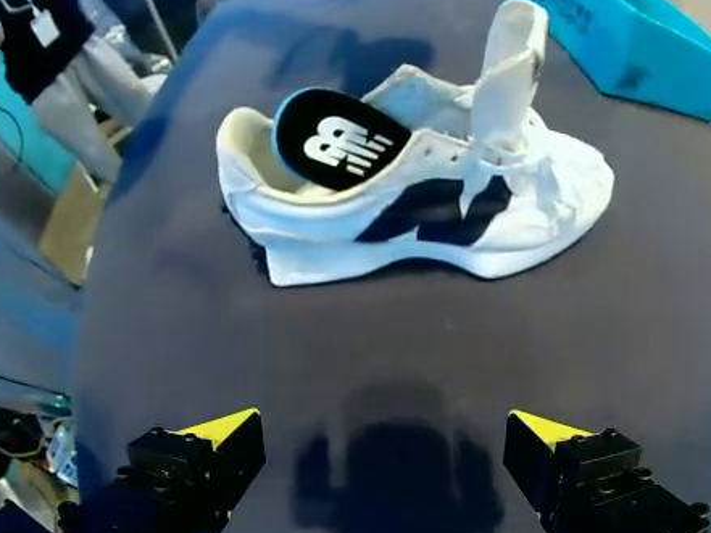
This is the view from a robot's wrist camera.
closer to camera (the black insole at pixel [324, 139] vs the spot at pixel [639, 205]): The black insole at pixel [324, 139].
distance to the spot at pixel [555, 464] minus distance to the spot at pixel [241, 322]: -17.9 centimeters.
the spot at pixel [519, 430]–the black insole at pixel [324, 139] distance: 17.2 centimeters.
